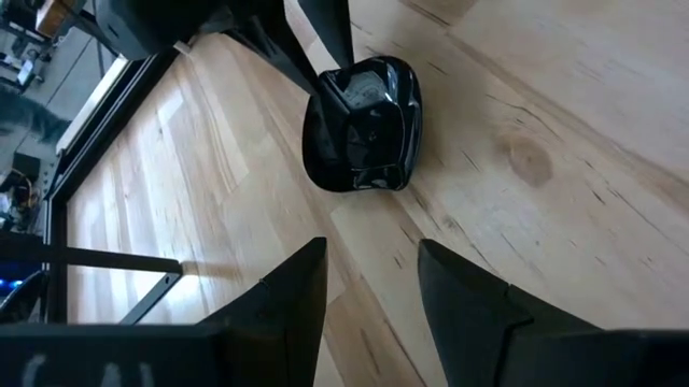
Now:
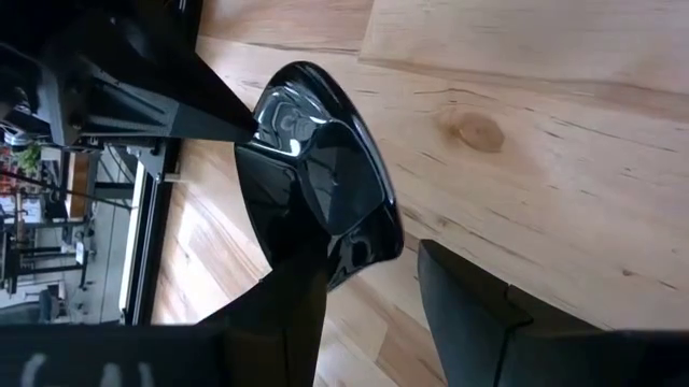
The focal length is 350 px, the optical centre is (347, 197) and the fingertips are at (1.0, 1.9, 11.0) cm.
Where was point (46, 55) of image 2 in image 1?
out of view
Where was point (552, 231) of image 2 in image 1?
[550, 279]
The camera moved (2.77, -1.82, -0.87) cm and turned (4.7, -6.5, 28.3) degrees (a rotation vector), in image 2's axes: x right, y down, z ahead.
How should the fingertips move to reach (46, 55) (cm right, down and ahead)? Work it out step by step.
Match in image 1: out of view, so can't triangulate
Depth ≈ 11.1 cm
Right of the camera ≈ -9.7 cm
Down from the camera ≈ -4.6 cm
Offset = (right, down, depth) - fingertips = (-9.7, -4.6, 11.1) - (1.0, 1.9, 11.0) = (-10.7, -6.5, 0.1) cm
Between the fingers? no
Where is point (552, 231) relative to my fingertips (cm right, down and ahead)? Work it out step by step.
Match in image 1: (550, 279)
Lens distortion: small
With the camera's turn undone = (550, 279) rotated by (-4.7, 6.5, -28.3) degrees = (632, 189)
Disparity in x = 632 - 552 = 80 px
Pixels from centre = 632 - 347 = 285 px
Depth = (focal length * move right - pixels from centre * move ahead) / disparity = (350 * 2.77 - 285 * (-0.87)) / 80 = (969.5 - (-247.95)) / 80 = 1217.45 / 80 = 15.2 cm
Right of the camera = (x - centre x) * depth / focal length = (552 - 347) * 15.2 / 350 = 8.9 cm
Down from the camera = (y - centre y) * depth / focal length = (231 - 197) * 15.2 / 350 = 1.5 cm
Offset = (right, down, depth) - fingertips = (8.9, 1.5, 15.2) - (1.0, 1.9, 11.0) = (7.9, -0.4, 4.2) cm
Between the fingers? no
